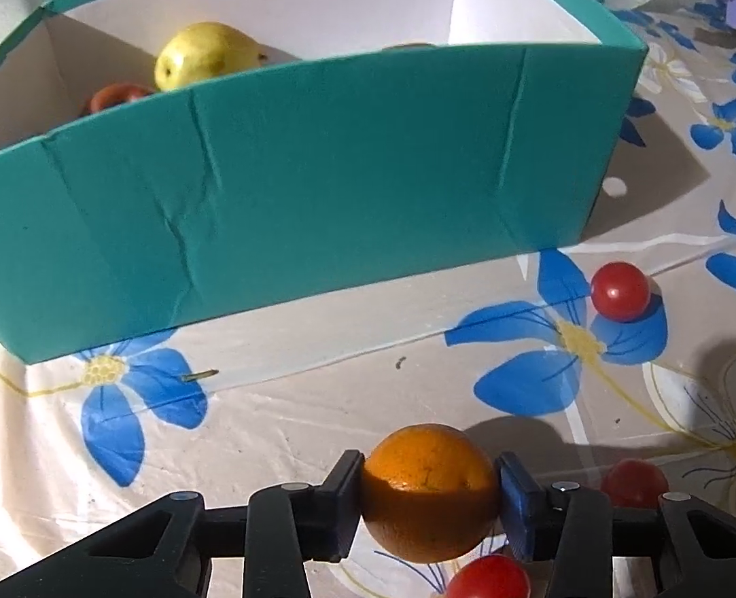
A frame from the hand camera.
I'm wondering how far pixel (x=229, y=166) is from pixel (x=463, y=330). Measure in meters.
0.114 m
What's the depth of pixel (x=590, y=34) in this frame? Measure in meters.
0.185 m
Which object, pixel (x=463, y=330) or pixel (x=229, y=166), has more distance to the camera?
pixel (x=463, y=330)
